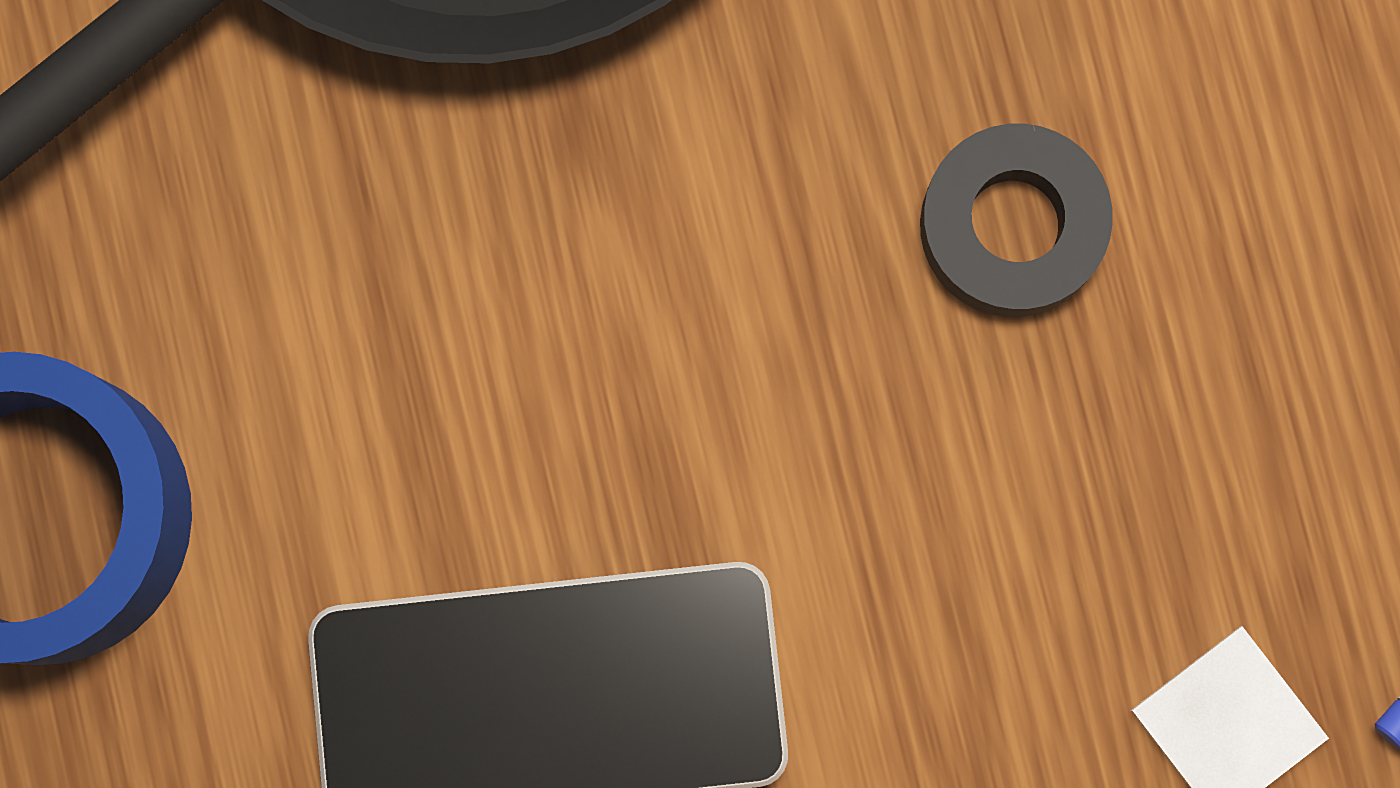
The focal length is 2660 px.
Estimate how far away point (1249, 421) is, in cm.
92.1
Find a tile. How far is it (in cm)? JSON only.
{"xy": [1230, 719], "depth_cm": 90.5}
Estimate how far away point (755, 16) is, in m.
0.94
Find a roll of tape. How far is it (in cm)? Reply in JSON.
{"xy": [1037, 168], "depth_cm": 91.2}
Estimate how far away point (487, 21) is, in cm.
92.8
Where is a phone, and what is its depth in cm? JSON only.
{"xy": [555, 685], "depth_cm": 90.4}
